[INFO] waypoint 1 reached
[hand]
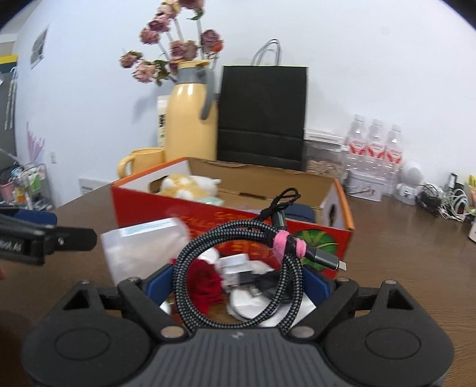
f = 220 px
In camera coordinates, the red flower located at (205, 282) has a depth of 0.191 m.
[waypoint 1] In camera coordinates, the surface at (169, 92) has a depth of 0.724 m.
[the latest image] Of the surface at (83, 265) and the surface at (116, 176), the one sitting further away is the surface at (116, 176).
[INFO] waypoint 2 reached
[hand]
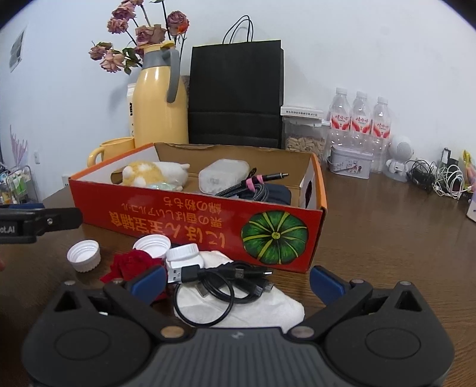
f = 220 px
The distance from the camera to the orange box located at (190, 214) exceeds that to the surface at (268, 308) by 0.046 m.
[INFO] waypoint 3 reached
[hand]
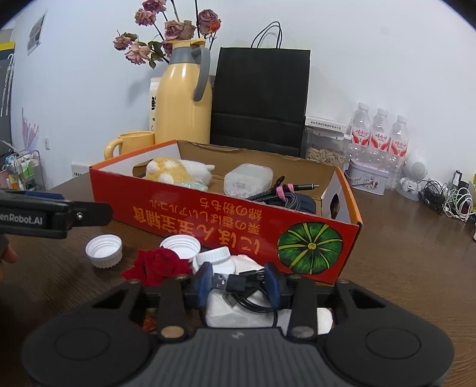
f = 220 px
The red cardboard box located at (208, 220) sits 0.211 m from the camera.
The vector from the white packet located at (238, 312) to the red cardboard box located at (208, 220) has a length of 0.107 m.
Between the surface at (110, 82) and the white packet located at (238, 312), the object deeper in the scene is the surface at (110, 82).
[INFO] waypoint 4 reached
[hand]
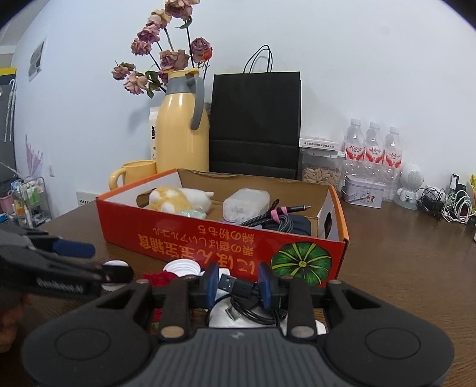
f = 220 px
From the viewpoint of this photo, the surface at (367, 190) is 0.489 m away.
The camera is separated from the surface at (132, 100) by 0.768 m.
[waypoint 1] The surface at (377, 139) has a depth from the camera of 0.541 m.
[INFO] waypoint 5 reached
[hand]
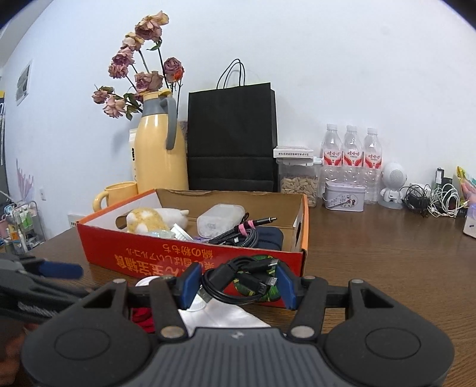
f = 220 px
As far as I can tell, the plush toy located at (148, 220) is 0.330 m from the camera.
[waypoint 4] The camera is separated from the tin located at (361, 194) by 0.494 m.
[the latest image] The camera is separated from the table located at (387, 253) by 0.305 m.
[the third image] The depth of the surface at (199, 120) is 0.465 m.
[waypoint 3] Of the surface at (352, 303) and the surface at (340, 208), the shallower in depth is the surface at (352, 303).
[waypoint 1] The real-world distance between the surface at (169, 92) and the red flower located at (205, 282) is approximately 0.788 m.
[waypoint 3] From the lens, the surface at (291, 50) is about 0.422 m away.
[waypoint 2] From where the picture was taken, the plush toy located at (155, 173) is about 0.303 m away.
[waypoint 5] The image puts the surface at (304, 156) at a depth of 0.492 m.
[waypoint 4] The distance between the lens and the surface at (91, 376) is 0.032 m.
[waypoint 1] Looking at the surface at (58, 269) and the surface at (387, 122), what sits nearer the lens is the surface at (58, 269).
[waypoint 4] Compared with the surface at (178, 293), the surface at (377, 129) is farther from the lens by 0.434 m.
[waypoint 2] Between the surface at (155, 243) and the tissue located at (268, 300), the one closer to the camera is the tissue located at (268, 300).
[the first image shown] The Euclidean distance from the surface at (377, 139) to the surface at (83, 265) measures 0.746 m.
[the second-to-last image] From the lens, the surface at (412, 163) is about 0.522 m away.
